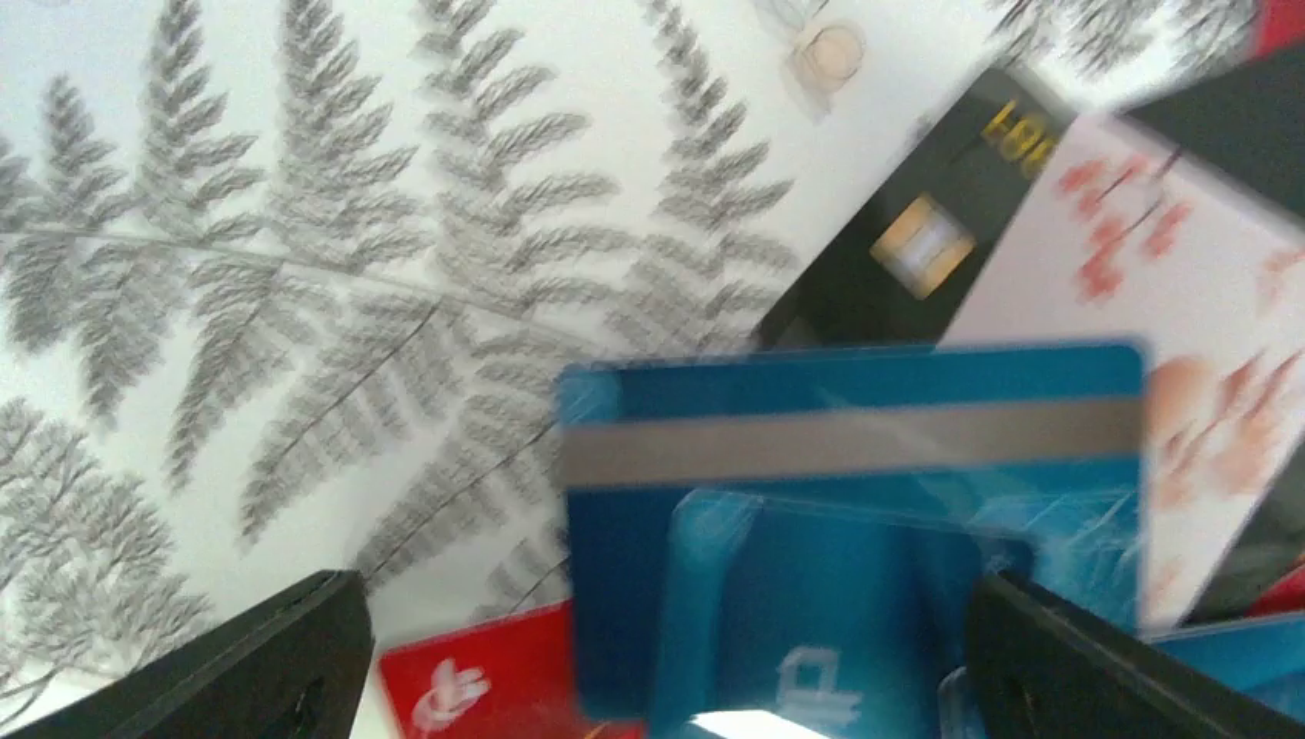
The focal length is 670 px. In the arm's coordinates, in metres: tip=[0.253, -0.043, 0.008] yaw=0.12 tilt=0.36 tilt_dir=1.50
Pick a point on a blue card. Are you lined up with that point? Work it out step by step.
Blue card: at (981, 438)
Where the gripper would land: (667, 604)
Error right in the image ≈ 0.045 m
Error up in the image ≈ 0.024 m
Image right, in the arm's axes = (cos(yaw), sin(yaw)) = (cos(0.12), sin(0.12)) = (0.993, 0.120)
Image up, in the arm's axes = (-sin(yaw), cos(yaw)) = (-0.120, 0.993)
Move = error right × image right + error up × image up = 0.045 × (0.993, 0.120) + 0.024 × (-0.120, 0.993) = (0.042, 0.029) m
New position = tip + move = (0.253, -0.043) + (0.042, 0.029) = (0.295, -0.014) m
Length of the move = √(0.042² + 0.029²) = 0.051 m
Lined up (within 0.02 m)? 0.051 ≥ 0.02, so no
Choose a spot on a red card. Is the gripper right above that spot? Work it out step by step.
Red card: at (477, 681)
Where the gripper would land: (667, 604)
Error right in the image ≈ -0.029 m
Error up in the image ≈ -0.012 m
Image right, in the arm's axes = (cos(yaw), sin(yaw)) = (cos(0.12), sin(0.12)) = (0.993, 0.120)
Image up, in the arm's axes = (-sin(yaw), cos(yaw)) = (-0.120, 0.993)
Move = error right × image right + error up × image up = -0.029 × (0.993, 0.120) + (-0.012) × (-0.120, 0.993) = (-0.027, -0.015) m
New position = tip + move = (0.253, -0.043) + (-0.027, -0.015) = (0.226, -0.058) m
Length of the move = √((-0.027)² + (-0.015)²) = 0.031 m
Lined up (within 0.02 m)? 0.031 ≥ 0.02, so no
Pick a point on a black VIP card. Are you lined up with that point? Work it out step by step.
Black VIP card: at (881, 288)
Where the gripper would land: (667, 604)
Error right in the image ≈ 0.031 m
Error up in the image ≈ 0.046 m
Image right, in the arm's axes = (cos(yaw), sin(yaw)) = (cos(0.12), sin(0.12)) = (0.993, 0.120)
Image up, in the arm's axes = (-sin(yaw), cos(yaw)) = (-0.120, 0.993)
Move = error right × image right + error up × image up = 0.031 × (0.993, 0.120) + 0.046 × (-0.120, 0.993) = (0.025, 0.049) m
New position = tip + move = (0.253, -0.043) + (0.025, 0.049) = (0.278, 0.006) m
Length of the move = √(0.025² + 0.049²) = 0.055 m
Lined up (within 0.02 m)? 0.055 ≥ 0.02, so no
